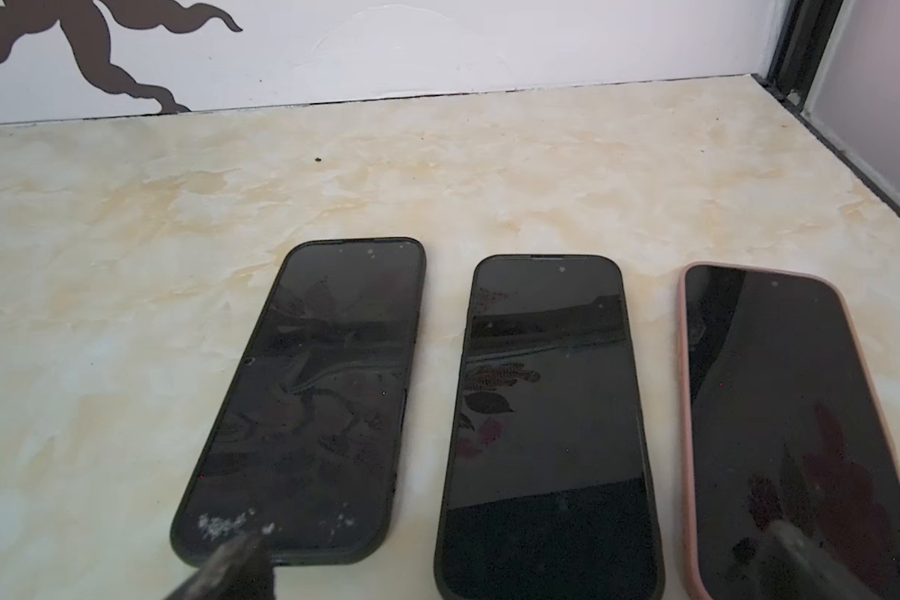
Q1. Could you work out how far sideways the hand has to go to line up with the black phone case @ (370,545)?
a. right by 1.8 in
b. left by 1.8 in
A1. b.

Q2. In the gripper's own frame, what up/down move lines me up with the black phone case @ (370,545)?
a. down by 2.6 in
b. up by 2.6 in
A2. a.

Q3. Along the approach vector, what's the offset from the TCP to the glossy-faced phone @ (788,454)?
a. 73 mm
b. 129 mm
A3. a.

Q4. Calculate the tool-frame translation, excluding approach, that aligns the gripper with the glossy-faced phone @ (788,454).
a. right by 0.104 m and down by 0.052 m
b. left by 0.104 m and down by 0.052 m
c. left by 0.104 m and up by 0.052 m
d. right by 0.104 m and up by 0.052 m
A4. a.

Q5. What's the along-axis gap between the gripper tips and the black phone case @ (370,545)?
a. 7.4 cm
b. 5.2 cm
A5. b.

